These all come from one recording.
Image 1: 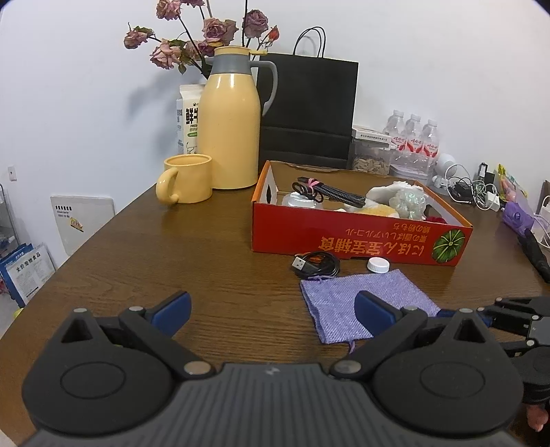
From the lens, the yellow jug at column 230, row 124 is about 48 centimetres away.
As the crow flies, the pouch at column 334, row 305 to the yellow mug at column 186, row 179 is 34 centimetres.
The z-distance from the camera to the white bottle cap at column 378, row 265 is 31 centimetres.
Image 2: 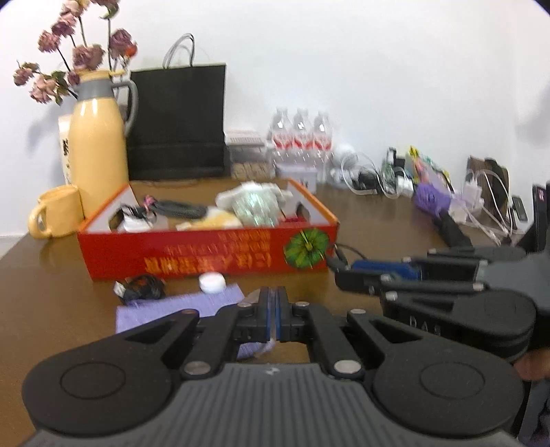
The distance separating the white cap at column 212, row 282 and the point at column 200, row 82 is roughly 49 centimetres.
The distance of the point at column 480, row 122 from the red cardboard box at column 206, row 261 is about 133 centimetres.
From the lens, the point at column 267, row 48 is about 61 centimetres away.
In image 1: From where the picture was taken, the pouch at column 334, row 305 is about 25 centimetres away.
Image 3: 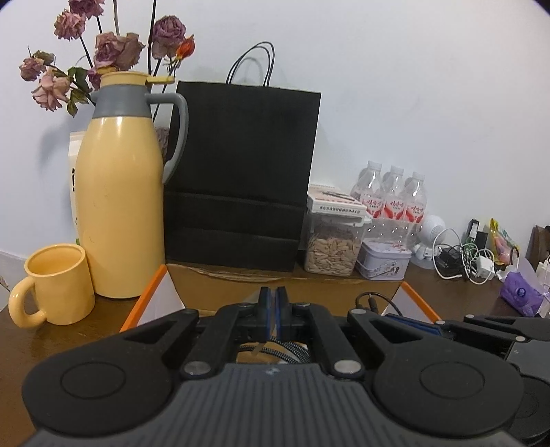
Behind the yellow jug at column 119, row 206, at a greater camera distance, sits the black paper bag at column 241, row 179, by 15 centimetres.
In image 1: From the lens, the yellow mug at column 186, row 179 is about 44 centimetres away.
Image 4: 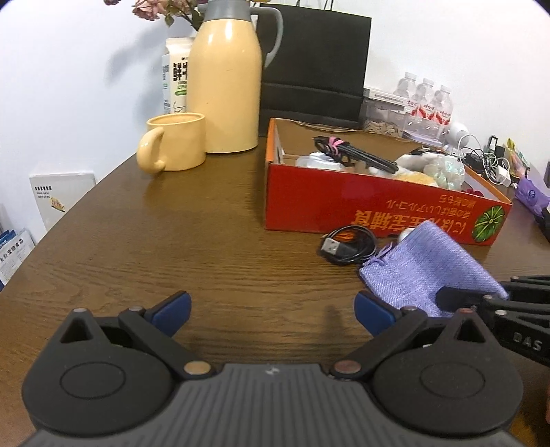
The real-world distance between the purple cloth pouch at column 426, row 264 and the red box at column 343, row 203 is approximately 10 centimetres.
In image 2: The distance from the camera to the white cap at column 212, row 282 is 28 centimetres.
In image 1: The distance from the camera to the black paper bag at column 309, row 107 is 59 centimetres.
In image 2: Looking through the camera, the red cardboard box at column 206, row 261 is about 29 centimetres away.
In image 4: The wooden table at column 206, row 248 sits 23 centimetres from the camera.
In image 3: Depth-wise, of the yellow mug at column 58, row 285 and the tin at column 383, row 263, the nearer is the yellow mug.
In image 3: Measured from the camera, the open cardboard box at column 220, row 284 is 31 centimetres away.
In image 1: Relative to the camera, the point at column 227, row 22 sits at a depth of 43 centimetres.
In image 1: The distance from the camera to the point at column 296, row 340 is 22 centimetres.
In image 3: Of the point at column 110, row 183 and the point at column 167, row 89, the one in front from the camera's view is the point at column 110, row 183.
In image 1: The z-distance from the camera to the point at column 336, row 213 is 30 centimetres.
